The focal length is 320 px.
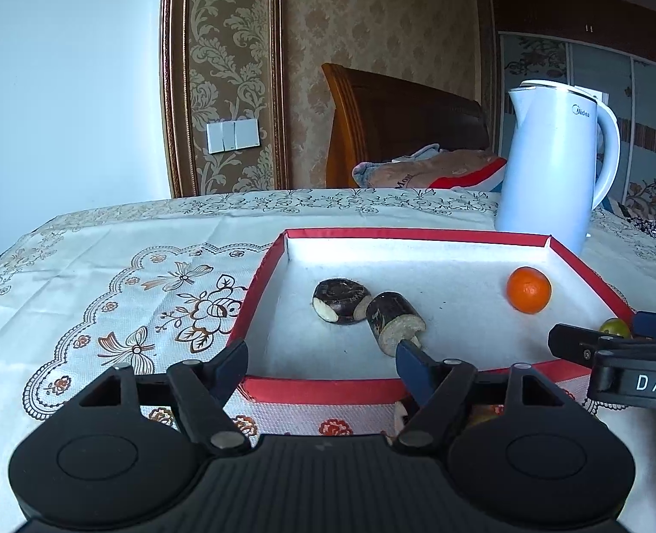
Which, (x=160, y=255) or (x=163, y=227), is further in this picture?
(x=163, y=227)

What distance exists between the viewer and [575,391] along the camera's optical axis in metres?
0.17

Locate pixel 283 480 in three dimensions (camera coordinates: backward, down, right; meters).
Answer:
(-0.048, 0.038, -0.008)

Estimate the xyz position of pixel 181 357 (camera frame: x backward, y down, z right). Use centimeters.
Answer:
(-20.9, 6.5, -10.5)

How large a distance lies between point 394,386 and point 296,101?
3.684ft

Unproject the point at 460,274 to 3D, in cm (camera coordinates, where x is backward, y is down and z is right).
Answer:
(-30.6, 0.8, 13.5)

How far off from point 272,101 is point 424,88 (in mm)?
1047

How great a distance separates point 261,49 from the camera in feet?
2.73

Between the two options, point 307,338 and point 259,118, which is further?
point 259,118

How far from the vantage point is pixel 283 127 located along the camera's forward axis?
1.00 meters

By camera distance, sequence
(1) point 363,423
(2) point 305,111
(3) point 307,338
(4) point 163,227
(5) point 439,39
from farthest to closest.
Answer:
(5) point 439,39
(2) point 305,111
(4) point 163,227
(3) point 307,338
(1) point 363,423

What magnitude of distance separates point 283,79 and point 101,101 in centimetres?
59.0

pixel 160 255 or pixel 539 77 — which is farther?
pixel 539 77

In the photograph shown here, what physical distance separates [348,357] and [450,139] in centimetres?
191.6

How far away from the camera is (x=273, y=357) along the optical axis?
21.2 centimetres

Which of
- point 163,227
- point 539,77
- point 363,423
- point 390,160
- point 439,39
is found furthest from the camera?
point 539,77

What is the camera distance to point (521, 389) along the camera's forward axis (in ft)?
0.24

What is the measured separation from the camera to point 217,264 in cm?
33.6

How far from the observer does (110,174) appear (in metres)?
0.71

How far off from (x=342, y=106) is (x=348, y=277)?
996mm

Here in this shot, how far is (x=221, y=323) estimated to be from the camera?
245mm

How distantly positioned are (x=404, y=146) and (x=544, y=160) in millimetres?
1153

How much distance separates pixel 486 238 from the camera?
0.33 meters
